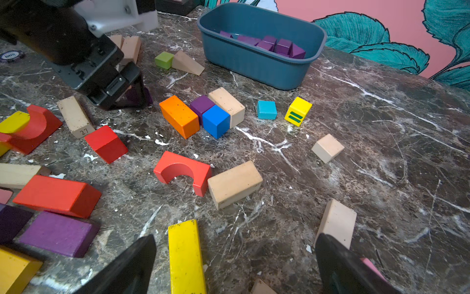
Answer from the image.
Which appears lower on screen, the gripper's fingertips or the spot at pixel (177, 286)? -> The spot at pixel (177, 286).
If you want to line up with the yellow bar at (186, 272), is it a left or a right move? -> Left.
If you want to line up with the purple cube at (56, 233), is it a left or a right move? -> Left.
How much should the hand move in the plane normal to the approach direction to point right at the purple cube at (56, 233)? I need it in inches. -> Left by 7.0 in, down by 2.1 in.
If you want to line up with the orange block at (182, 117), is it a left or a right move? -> Left.
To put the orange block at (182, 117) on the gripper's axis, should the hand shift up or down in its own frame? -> Up.
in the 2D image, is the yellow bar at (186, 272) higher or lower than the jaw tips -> Lower.
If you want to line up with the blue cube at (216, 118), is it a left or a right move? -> Left.
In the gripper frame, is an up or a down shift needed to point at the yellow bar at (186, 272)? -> Down.
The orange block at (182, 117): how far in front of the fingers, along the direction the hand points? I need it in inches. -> 6.7 in.
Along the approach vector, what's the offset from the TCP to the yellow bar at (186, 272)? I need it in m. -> 0.029 m.
